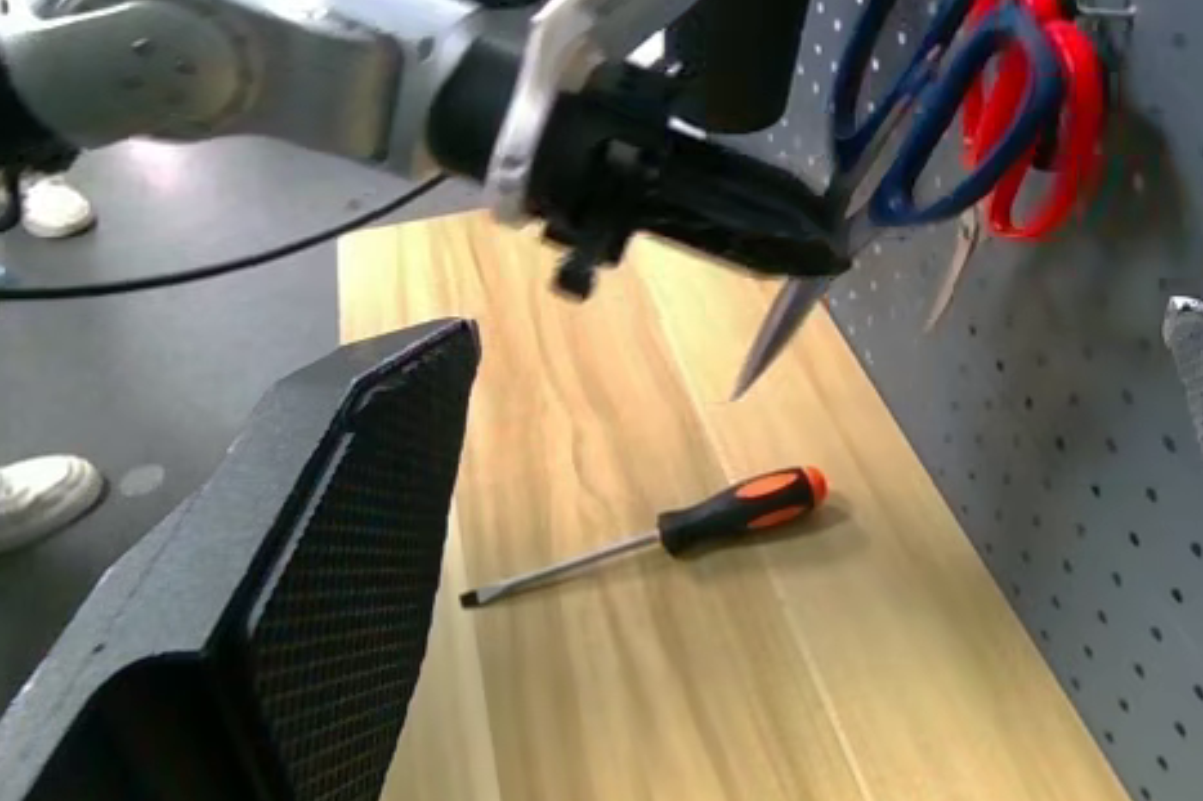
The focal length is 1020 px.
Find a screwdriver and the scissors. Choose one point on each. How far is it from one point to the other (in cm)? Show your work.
Screwdriver: at (774, 498), depth ≈ 49.2 cm
Scissors: at (869, 189), depth ≈ 36.1 cm
Gap in the image plane ≈ 14.1 cm
Depth gap = 49.2 - 36.1 = 13.1 cm
Total distance = sqrt(gap in the image plane^2 + depth gap^2) = sqrt(14.1^2 + 13.1^2) = 19.2 cm
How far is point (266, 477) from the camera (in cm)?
6.8
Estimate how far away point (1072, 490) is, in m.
0.393
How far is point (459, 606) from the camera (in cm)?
46.7
